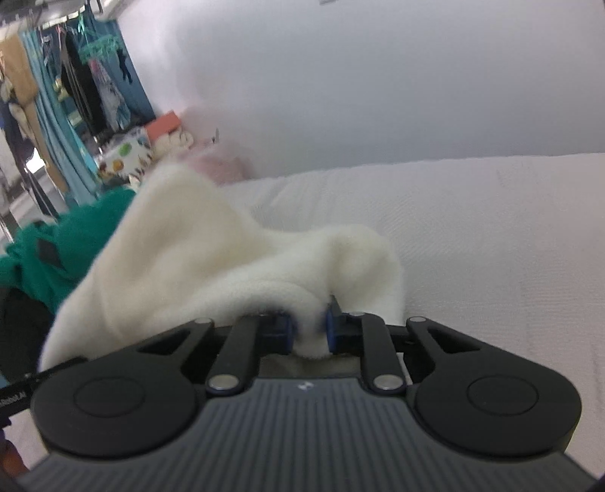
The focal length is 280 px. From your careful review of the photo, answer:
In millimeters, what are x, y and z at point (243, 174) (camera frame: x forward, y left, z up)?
(1693, 409, 370)

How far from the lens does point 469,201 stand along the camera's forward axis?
36.2 cm

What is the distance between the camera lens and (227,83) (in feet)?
4.52

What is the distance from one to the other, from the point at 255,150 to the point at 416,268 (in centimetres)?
147.1

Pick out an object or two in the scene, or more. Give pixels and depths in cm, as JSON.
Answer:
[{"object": "white bed", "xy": [473, 227], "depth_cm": 32.4}, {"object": "patterned box", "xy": [127, 155], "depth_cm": 120.9}, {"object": "white wall", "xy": [378, 76], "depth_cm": 112.6}]

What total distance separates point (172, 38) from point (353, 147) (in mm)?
1298

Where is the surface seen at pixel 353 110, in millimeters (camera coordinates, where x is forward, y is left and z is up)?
(1277, -216, 606)

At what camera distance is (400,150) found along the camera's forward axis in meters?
1.32

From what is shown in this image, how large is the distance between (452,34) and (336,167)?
0.94 metres

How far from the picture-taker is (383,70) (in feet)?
3.61

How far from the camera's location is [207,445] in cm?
3.7

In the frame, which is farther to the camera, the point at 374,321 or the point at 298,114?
the point at 298,114

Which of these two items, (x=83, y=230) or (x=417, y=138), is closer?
(x=83, y=230)

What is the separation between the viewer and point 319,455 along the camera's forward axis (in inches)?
1.44

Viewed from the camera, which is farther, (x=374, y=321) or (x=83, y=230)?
(x=83, y=230)

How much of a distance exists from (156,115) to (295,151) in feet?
3.54

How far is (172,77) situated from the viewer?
1431mm

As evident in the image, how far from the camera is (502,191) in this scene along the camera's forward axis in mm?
351
